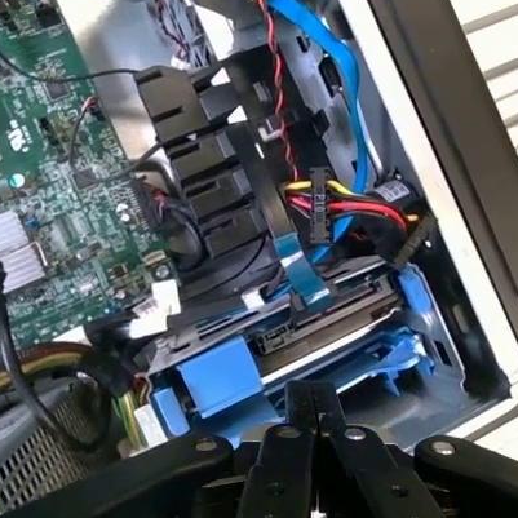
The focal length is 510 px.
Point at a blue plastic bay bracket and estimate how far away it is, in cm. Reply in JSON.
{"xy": [220, 377], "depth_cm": 19.1}
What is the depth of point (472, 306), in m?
0.196
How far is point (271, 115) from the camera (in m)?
0.245
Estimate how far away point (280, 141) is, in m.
0.250
